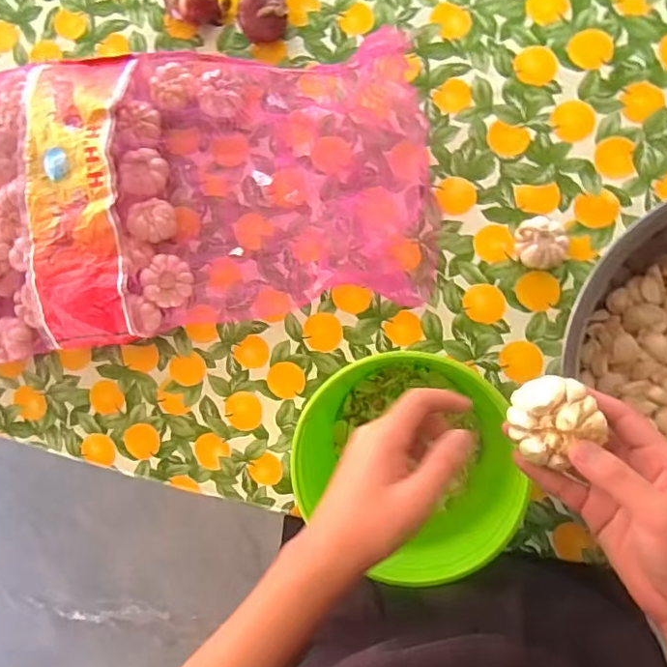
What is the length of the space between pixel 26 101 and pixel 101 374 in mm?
347

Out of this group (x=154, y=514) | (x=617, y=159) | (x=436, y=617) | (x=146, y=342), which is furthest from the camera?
(x=154, y=514)

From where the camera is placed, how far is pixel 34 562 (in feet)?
4.948

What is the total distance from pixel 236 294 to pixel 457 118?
34.1cm

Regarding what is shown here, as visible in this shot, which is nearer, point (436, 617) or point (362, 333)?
point (436, 617)

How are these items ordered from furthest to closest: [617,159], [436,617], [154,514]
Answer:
[154,514]
[617,159]
[436,617]

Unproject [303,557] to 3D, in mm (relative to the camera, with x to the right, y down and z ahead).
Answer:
(-21, 155, 380)

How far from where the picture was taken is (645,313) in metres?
0.592

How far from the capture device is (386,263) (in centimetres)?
66.4

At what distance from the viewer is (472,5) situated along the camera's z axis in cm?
65.9

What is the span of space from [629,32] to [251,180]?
470mm

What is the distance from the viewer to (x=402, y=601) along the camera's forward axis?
0.467m

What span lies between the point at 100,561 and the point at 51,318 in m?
1.155

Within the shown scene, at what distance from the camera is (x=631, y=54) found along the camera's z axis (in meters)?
0.632

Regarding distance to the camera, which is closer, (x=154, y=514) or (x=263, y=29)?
(x=263, y=29)

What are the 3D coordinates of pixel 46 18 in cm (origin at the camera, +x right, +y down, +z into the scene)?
(-38.4, -42.1, 72.3)

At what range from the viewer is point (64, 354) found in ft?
2.346

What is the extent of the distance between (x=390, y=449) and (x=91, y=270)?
43.8cm

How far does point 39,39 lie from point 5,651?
1.602m

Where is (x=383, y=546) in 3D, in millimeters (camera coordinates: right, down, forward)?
(33, 143, 371)

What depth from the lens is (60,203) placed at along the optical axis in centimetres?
64.2

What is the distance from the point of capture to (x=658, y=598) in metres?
0.365

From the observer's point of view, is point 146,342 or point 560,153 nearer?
point 560,153
